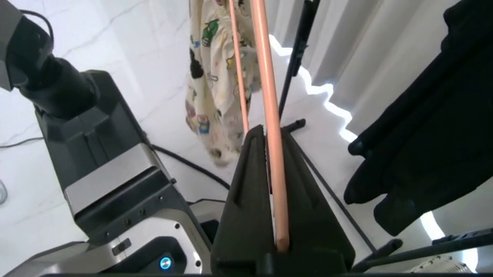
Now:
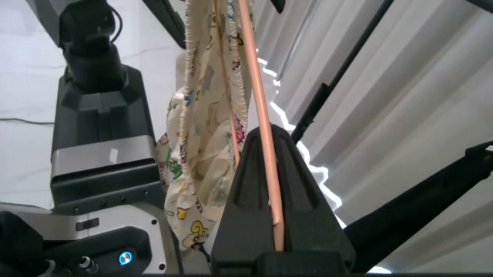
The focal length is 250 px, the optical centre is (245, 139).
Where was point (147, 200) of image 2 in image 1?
[164, 206]
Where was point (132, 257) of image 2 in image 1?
[171, 261]
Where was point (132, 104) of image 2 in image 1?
[114, 113]
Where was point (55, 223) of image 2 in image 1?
[93, 257]
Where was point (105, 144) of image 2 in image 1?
[105, 167]
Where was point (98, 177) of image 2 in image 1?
[112, 201]
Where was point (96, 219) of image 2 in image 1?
[127, 240]
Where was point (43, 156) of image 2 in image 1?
hidden
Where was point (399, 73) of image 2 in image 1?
out of view
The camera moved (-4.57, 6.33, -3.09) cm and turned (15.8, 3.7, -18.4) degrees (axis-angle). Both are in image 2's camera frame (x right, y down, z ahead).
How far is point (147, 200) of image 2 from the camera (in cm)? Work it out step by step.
Match in image 1: (164, 206)
Lens distortion: small
Without the rotation = (164, 206) rotated by (-15.8, -3.7, 18.4) degrees = (105, 252)
Shift in y = 252 − 200 = 52 px
Pixels from centre = 252 − 139 = 113 px
Depth = (focal length × move down − pixels from centre × move ahead) / shift = (250 × 6.33 − 113 × (-3.09)) / 52 = (1582.5 − (-349.17)) / 52 = 1931.67 / 52 = 37.1 cm
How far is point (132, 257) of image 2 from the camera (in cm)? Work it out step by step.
Match in image 1: (171, 261)
Lens distortion: small
Without the rotation = (171, 261) rotated by (-15.8, -3.7, 18.4) degrees = (82, 324)
Shift in y = 324 − 257 = 67 px
Pixels from centre = 324 − 139 = 185 px
Depth = (focal length × move down − pixels from centre × move ahead) / shift = (250 × 6.33 − 185 × (-3.09)) / 67 = (1582.5 − (-571.65)) / 67 = 2154.15 / 67 = 32.2 cm
